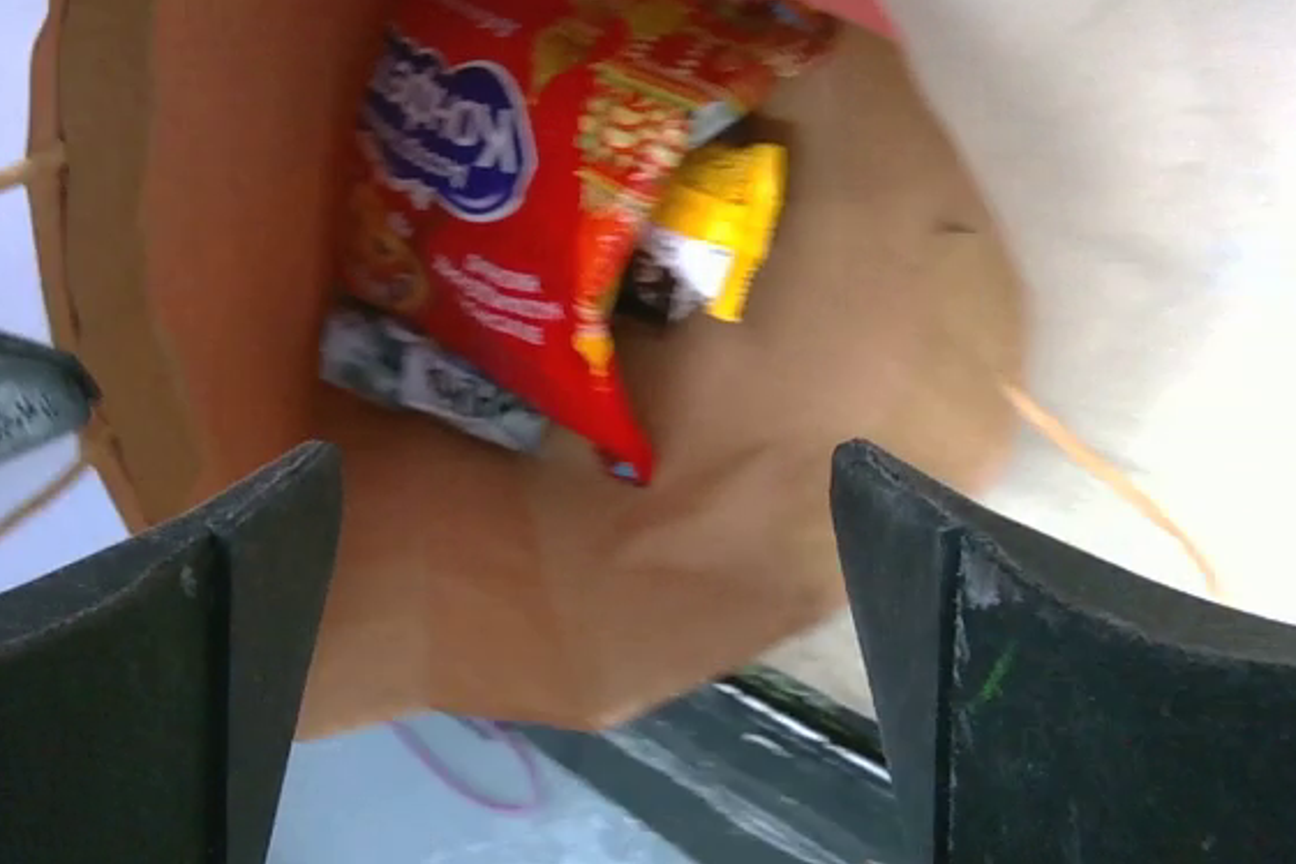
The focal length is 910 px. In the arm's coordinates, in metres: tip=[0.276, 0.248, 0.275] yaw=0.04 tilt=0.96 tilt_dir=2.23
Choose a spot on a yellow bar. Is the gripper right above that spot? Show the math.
Yellow bar: pixel (731, 229)
Spot straight below the gripper: (954, 342)
Gap right in the picture ≈ -0.084 m
Gap up in the picture ≈ 0.035 m
Picture right, in the arm's axes = (cos(yaw), sin(yaw)) = (cos(0.04), sin(0.04)) = (0.999, 0.040)
Picture up, in the arm's axes = (-sin(yaw), cos(yaw)) = (-0.040, 0.999)
Move = gap right * picture right + gap up * picture up = -0.084 * (0.999, 0.040) + 0.035 * (-0.040, 0.999) = (-0.085, 0.032) m
New position = tip + move = (0.276, 0.248) + (-0.085, 0.032) = (0.191, 0.280) m
Distance to move = sqrt((-0.085)^2 + 0.032^2) = 0.091 m
Lined up (within 0.02 m)? 0.091 >= 0.02, so no
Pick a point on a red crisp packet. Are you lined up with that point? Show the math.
Red crisp packet: pixel (507, 190)
Spot straight below the gripper: (954, 342)
Gap right in the picture ≈ -0.154 m
Gap up in the picture ≈ 0.050 m
Picture right, in the arm's axes = (cos(yaw), sin(yaw)) = (cos(0.04), sin(0.04)) = (0.999, 0.040)
Picture up, in the arm's axes = (-sin(yaw), cos(yaw)) = (-0.040, 0.999)
Move = gap right * picture right + gap up * picture up = -0.154 * (0.999, 0.040) + 0.050 * (-0.040, 0.999) = (-0.156, 0.044) m
New position = tip + move = (0.276, 0.248) + (-0.156, 0.044) = (0.120, 0.292) m
Distance to move = sqrt((-0.156)^2 + 0.044^2) = 0.162 m
Lined up (within 0.02 m)? 0.162 >= 0.02, so no
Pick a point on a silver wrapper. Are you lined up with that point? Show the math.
Silver wrapper: pixel (416, 384)
Spot straight below the gripper: (954, 342)
Gap right in the picture ≈ -0.237 m
Gap up in the picture ≈ -0.037 m
Picture right, in the arm's axes = (cos(yaw), sin(yaw)) = (cos(0.04), sin(0.04)) = (0.999, 0.040)
Picture up, in the arm's axes = (-sin(yaw), cos(yaw)) = (-0.040, 0.999)
Move = gap right * picture right + gap up * picture up = -0.237 * (0.999, 0.040) + (-0.037) * (-0.040, 0.999) = (-0.235, -0.046) m
New position = tip + move = (0.276, 0.248) + (-0.235, -0.046) = (0.041, 0.202) m
Distance to move = sqrt((-0.235)^2 + (-0.046)^2) = 0.239 m
Lined up (within 0.02 m)? 0.239 >= 0.02, so no
